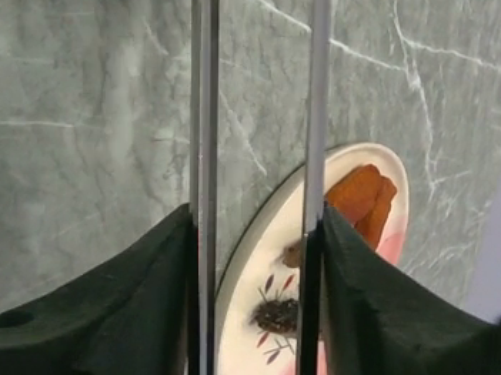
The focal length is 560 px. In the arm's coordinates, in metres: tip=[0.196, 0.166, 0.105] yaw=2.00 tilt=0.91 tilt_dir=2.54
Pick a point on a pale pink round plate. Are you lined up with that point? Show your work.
Pale pink round plate: pixel (254, 371)
Spot straight below the gripper: (64, 116)
Offset right in the image ≈ 0.095 m
Offset up in the image ≈ -0.210 m
Image right, in the arm's axes = (cos(yaw), sin(yaw)) = (cos(2.00), sin(2.00)) = (-0.416, 0.909)
Image up, in the arm's axes = (-sin(yaw), cos(yaw)) = (-0.909, -0.416)
Move = offset right × image right + offset up × image up = 0.095 × (-0.416, 0.909) + (-0.210) × (-0.909, -0.416) = (0.151, 0.174) m
Target = tip + move = (0.196, 0.166) + (0.151, 0.174) = (0.347, 0.340) m
Length of the move = √(0.151² + 0.174²) = 0.230 m
Lined up (within 0.02 m)? 0.230 ≥ 0.02, so no
